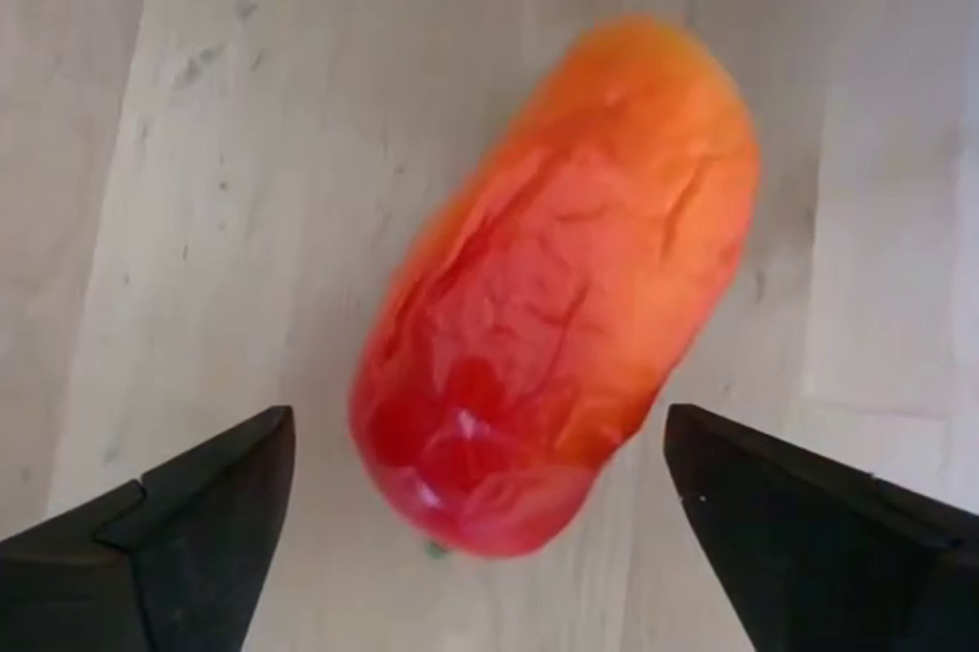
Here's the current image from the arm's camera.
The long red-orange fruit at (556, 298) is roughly 2.0 in across.
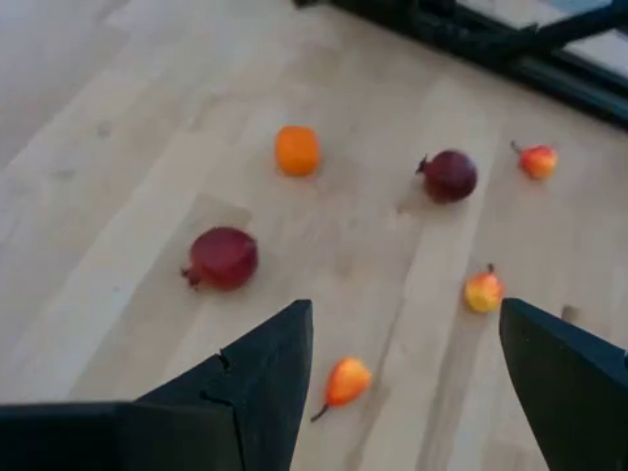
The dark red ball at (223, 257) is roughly 1.8 in across.
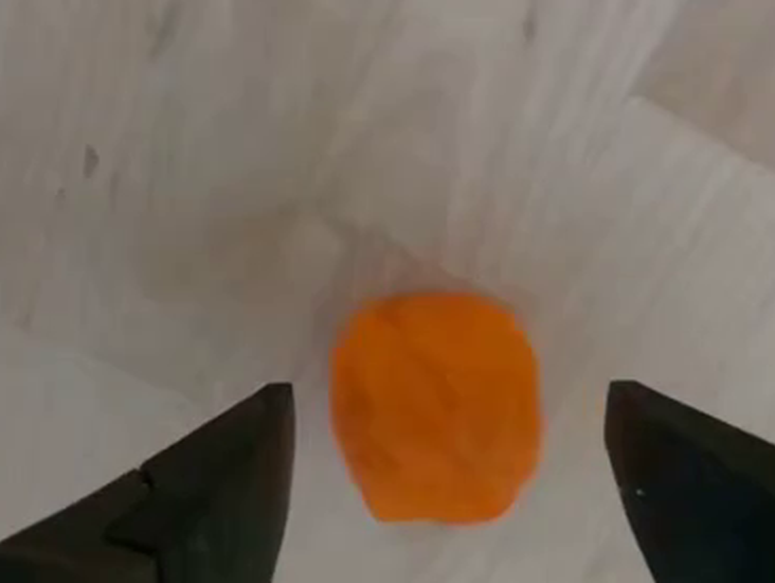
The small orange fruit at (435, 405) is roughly 1.4 in across.
